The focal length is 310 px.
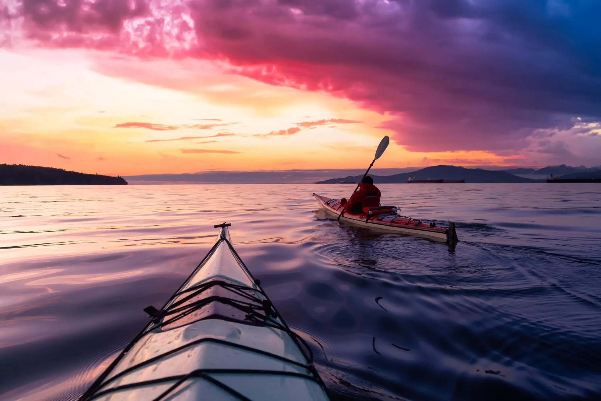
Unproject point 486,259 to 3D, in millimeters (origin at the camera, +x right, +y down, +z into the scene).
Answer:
(4422, 1411, 7406)

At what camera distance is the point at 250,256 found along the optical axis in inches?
314

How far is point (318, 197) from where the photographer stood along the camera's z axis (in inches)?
830

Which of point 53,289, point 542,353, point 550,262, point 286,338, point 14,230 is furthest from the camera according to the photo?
point 14,230

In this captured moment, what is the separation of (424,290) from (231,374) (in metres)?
4.39

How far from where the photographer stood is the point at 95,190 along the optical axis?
7344cm

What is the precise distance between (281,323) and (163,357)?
1.12 metres

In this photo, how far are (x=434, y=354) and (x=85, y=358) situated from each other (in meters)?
3.76

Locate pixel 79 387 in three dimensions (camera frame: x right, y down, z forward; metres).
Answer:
(-2.04, 1.72, 2.87)

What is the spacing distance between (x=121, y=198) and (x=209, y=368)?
39.7 meters

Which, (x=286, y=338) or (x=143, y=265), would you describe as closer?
(x=286, y=338)

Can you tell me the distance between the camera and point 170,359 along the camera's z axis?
2.10 meters

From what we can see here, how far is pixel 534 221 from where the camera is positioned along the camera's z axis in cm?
1393

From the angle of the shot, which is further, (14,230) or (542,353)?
(14,230)

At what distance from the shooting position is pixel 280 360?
2264 mm

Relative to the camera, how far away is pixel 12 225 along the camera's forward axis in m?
14.2

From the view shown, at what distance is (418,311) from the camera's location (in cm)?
452

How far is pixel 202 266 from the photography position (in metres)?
4.49

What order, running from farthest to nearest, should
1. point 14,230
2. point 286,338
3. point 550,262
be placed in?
point 14,230, point 550,262, point 286,338

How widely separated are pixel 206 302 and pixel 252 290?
2.50 feet

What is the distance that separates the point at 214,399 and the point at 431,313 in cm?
371

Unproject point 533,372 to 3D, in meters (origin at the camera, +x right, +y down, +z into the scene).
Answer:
(2.28, 1.68, 3.06)

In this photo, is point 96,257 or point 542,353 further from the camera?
point 96,257
